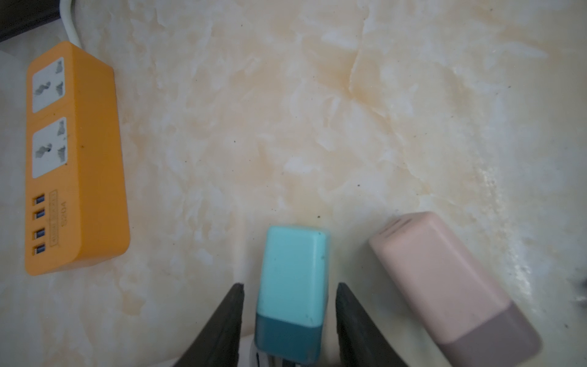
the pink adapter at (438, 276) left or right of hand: right
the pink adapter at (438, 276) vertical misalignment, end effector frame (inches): up 1.2
